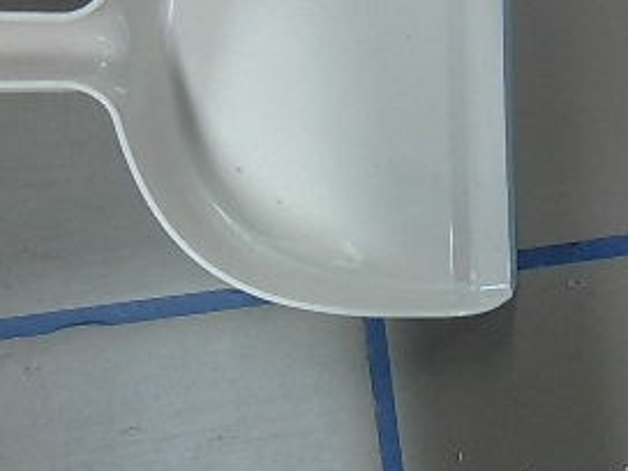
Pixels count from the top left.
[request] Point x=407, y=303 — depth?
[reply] about 0.48 m
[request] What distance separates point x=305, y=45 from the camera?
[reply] about 0.49 m
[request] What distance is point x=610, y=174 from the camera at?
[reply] about 0.49 m
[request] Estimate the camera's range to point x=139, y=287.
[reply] about 0.51 m
